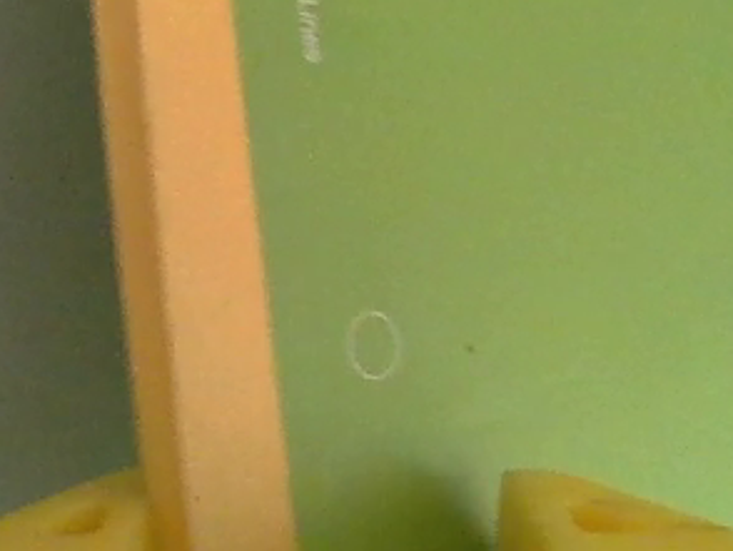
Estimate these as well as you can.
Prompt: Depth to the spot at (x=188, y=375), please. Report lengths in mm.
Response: roughly 76 millimeters

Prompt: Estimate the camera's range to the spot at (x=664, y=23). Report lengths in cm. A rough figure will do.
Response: roughly 13 centimeters

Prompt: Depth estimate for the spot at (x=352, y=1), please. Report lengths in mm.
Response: roughly 102 millimeters

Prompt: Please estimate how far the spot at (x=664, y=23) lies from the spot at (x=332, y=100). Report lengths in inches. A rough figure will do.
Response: roughly 2 inches

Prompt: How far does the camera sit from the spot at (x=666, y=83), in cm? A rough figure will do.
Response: roughly 13 centimeters

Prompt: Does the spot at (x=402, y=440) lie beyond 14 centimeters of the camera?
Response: nope

